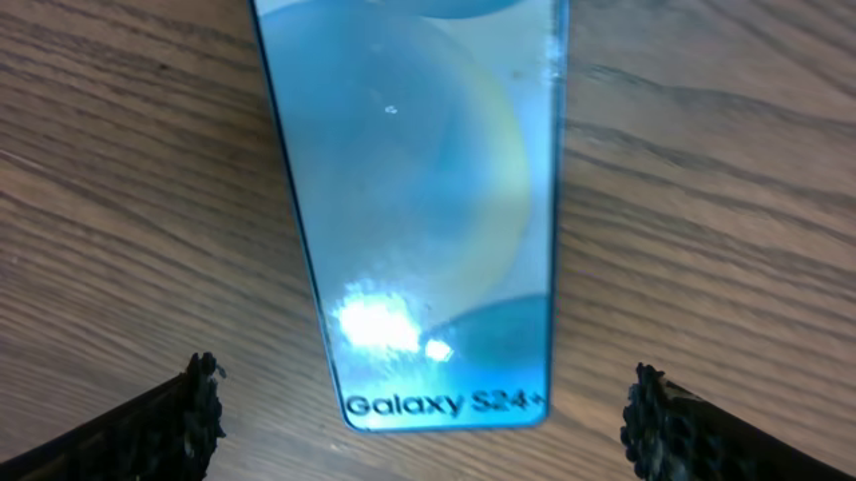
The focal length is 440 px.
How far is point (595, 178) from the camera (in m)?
0.13
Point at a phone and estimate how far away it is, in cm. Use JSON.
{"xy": [417, 82], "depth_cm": 10.8}
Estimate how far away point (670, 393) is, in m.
0.08
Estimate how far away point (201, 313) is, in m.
0.15
